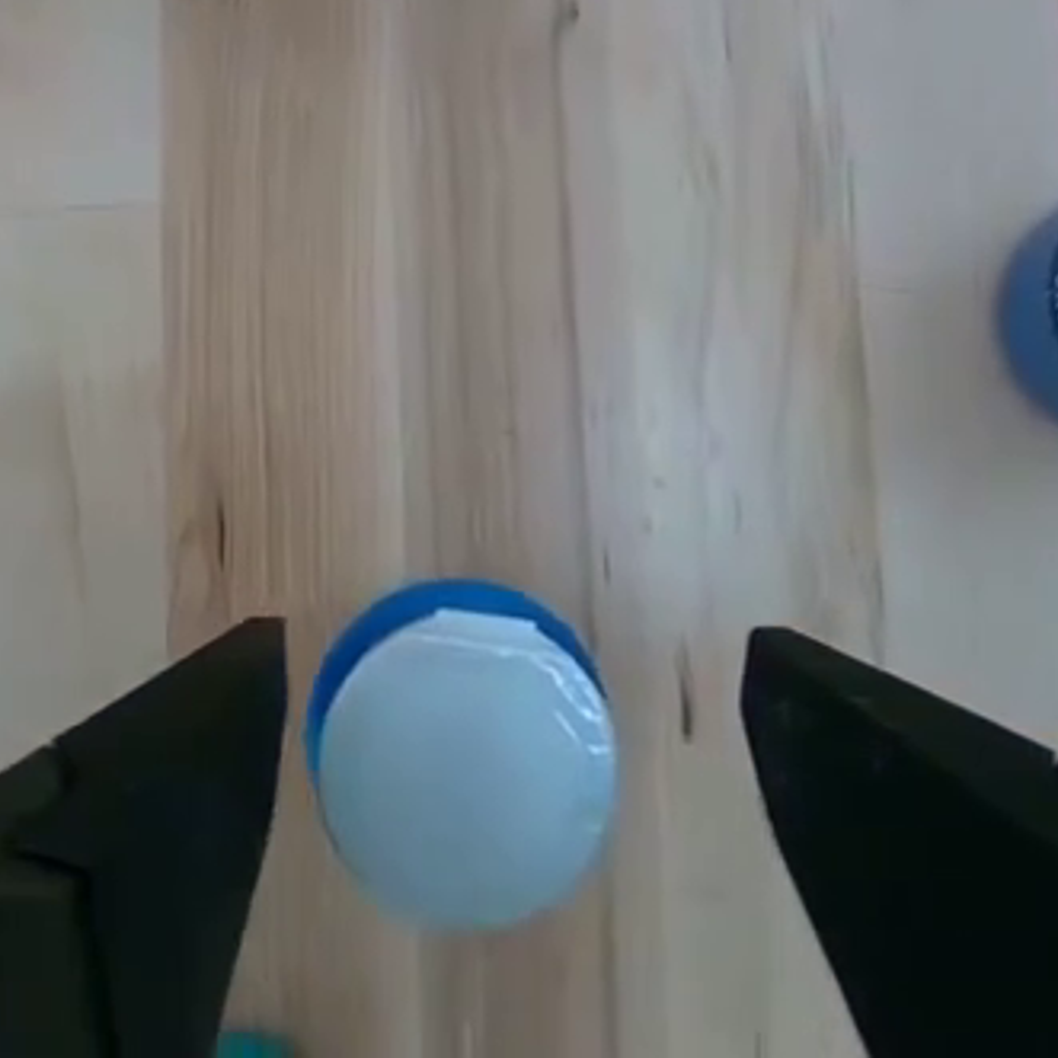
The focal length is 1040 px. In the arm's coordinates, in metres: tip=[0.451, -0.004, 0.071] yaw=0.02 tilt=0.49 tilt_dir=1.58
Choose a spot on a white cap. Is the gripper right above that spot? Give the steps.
White cap: at (468, 727)
Spot straight below the gripper: (522, 663)
Error right in the image ≈ -0.007 m
Error up in the image ≈ -0.005 m
Image right, in the arm's axes = (cos(yaw), sin(yaw)) = (cos(0.02), sin(0.02)) = (1.000, 0.020)
Image up, in the arm's axes = (-sin(yaw), cos(yaw)) = (-0.020, 1.000)
Move = error right × image right + error up × image up = -0.007 × (1.000, 0.020) + (-0.005) × (-0.020, 1.000) = (-0.007, -0.005) m
New position = tip + move = (0.451, -0.004) + (-0.007, -0.005) = (0.444, -0.009) m
Length of the move = √((-0.007)² + (-0.005)²) = 0.009 m
Lined up (within 0.02 m)? 0.009 < 0.02, so yes
